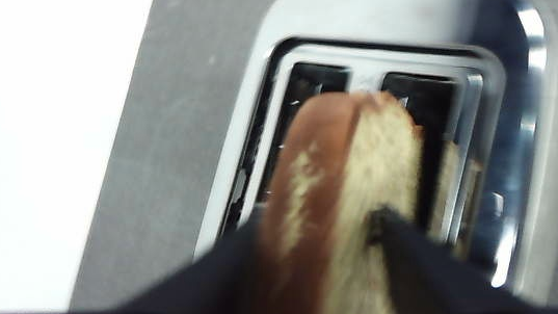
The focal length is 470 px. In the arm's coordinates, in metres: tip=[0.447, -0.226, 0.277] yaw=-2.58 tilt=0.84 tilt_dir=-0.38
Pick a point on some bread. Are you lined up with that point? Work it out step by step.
Bread: at (320, 305)
Spot straight below the gripper: (526, 247)
Offset right in the image ≈ 0.022 m (as if seen from straight overhead; perspective puts the point's pixel left of the landing spot)
Offset up in the image ≈ -0.018 m
Image right, in the arm's axes = (cos(yaw), sin(yaw)) = (cos(-2.58), sin(-2.58)) = (-0.846, -0.533)
Image up, in the arm's axes = (-sin(yaw), cos(yaw)) = (0.533, -0.846)
Move = offset right × image right + offset up × image up = 0.022 × (-0.846, -0.533) + (-0.018) × (0.533, -0.846) = (-0.028, 0.004) m
New position = tip + move = (0.447, -0.226) + (-0.028, 0.004) = (0.419, -0.222) m
Distance to move = √((-0.028)² + 0.004²) = 0.028 m
Lined up (within 0.02 m)? 0.028 ≥ 0.02, so no
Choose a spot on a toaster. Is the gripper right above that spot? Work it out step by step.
Toaster: at (452, 37)
Spot straight below the gripper: (526, 247)
Offset right in the image ≈ 0.017 m (as if seen from straight overhead; perspective puts the point's pixel left of the landing spot)
Offset up in the image ≈ 0.085 m
Image right, in the arm's axes = (cos(yaw), sin(yaw)) = (cos(-2.58), sin(-2.58)) = (-0.846, -0.533)
Image up, in the arm's axes = (-sin(yaw), cos(yaw)) = (0.533, -0.846)
Move = offset right × image right + offset up × image up = 0.017 × (-0.846, -0.533) + 0.085 × (0.533, -0.846) = (0.031, -0.081) m
New position = tip + move = (0.447, -0.226) + (0.031, -0.081) = (0.478, -0.307) m
Distance to move = √(0.031² + (-0.081)²) = 0.087 m
Lined up (within 0.02 m)? 0.087 ≥ 0.02, so no
